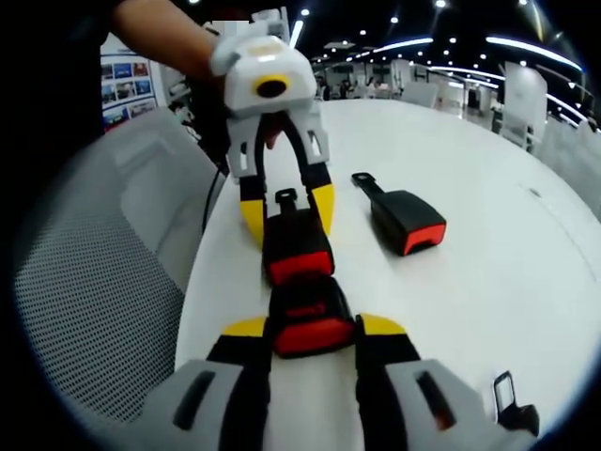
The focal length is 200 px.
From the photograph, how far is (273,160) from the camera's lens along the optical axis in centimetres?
37.1

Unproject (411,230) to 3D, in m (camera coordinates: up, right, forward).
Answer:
(0.000, 0.081, 0.138)

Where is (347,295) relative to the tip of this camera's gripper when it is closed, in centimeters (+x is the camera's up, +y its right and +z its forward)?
(1.4, 2.6, 1.4)

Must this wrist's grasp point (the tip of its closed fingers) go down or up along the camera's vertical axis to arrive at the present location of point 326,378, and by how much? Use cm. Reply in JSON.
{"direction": "down", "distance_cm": 2.7}

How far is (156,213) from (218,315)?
0.469ft

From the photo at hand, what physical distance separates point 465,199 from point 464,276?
5.47 inches

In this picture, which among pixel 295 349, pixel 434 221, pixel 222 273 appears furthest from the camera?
pixel 222 273

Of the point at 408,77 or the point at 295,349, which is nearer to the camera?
the point at 295,349

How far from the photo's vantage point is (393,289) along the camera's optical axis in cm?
13.6

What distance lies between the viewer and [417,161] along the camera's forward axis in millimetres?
304

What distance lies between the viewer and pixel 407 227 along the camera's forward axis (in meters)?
0.141

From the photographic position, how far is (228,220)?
23.4cm

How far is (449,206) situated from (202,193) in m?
0.351

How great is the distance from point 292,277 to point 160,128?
11.79 inches

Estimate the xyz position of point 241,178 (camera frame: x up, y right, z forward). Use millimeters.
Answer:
(48, -59, 168)

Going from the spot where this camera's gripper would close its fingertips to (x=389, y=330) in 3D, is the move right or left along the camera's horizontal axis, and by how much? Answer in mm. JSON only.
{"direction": "right", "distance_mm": 37}

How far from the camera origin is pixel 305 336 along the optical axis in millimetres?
99

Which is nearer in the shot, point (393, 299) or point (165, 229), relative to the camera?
point (393, 299)

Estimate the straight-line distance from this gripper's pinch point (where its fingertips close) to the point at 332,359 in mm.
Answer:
30

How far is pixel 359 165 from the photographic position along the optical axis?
0.991 ft

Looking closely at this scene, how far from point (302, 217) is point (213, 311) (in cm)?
11.2

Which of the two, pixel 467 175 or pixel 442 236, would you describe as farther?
pixel 467 175

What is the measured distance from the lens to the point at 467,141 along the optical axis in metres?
0.421

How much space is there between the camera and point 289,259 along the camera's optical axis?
13.1 cm

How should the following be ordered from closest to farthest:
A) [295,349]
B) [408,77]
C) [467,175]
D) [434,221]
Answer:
[295,349] → [434,221] → [467,175] → [408,77]

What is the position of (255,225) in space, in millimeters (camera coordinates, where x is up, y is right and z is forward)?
(4, -46, 174)

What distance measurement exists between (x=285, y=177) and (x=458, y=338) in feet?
0.974
